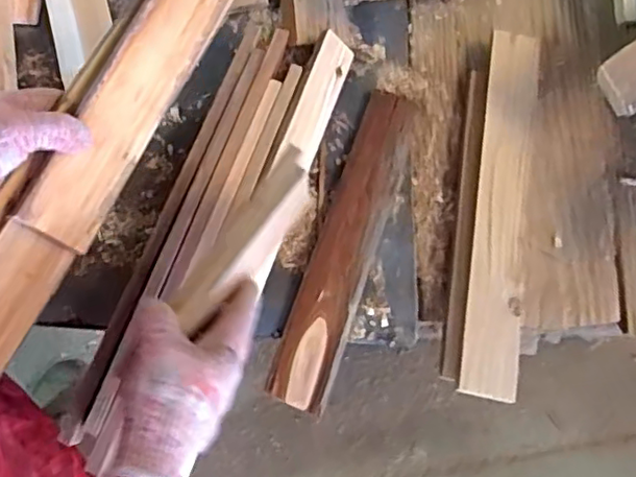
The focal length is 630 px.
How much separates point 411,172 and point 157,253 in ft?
0.965

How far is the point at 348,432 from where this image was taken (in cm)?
126.9

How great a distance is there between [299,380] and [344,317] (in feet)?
0.250

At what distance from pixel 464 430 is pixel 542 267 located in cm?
69.6

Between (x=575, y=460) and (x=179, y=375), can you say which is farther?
(x=575, y=460)

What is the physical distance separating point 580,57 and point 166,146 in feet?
1.619

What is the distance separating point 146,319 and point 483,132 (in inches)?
17.78

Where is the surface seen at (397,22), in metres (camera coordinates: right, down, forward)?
(0.095, -0.263, 0.764)

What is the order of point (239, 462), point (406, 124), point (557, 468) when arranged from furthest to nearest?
point (557, 468) → point (239, 462) → point (406, 124)

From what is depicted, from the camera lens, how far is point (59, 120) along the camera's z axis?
0.439 m

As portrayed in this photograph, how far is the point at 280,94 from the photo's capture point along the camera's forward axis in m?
0.666

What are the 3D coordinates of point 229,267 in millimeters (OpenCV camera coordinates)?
(-70, 22, 491)

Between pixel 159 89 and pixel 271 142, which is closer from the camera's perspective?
pixel 159 89

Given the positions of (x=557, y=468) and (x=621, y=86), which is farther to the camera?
(x=557, y=468)

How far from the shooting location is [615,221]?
73.4cm

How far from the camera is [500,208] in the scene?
2.281ft

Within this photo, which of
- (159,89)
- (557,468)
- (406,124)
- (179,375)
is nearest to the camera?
(179,375)

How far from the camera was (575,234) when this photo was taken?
72.5 cm

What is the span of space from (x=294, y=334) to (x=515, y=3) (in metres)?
0.482

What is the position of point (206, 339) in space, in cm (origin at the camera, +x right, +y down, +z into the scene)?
(-8.3, 7.4, 46.2)

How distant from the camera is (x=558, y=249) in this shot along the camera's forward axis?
2.358 feet

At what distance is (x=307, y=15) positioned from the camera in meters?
0.720

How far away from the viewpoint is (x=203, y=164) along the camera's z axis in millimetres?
638
